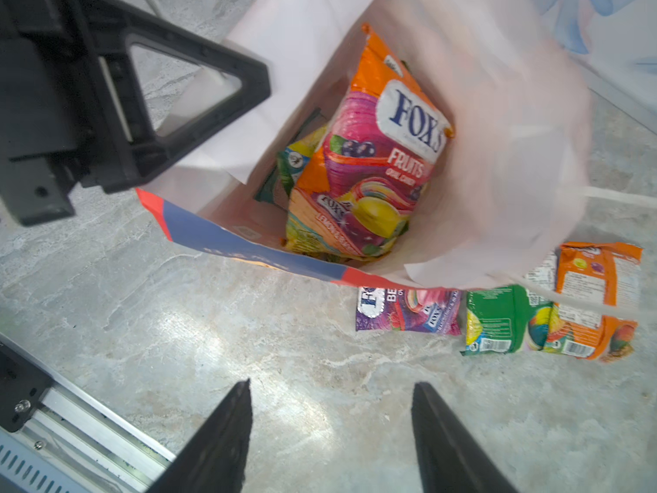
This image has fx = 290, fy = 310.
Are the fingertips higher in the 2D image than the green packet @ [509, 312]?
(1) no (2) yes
(1)
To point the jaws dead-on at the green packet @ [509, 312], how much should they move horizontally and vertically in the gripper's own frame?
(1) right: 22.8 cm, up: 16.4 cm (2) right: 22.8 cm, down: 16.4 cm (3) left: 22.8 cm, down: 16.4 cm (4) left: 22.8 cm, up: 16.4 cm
(2)
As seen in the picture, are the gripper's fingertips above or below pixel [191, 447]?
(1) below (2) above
(2)
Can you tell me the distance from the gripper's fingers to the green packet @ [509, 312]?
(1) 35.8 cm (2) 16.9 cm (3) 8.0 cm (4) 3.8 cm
(1)
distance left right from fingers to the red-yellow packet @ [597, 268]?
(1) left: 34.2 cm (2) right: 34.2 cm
(2)
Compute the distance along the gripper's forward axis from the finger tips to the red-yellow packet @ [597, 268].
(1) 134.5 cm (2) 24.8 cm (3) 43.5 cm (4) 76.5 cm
(2)
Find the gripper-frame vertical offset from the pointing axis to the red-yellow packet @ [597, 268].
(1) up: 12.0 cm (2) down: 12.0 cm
(2)
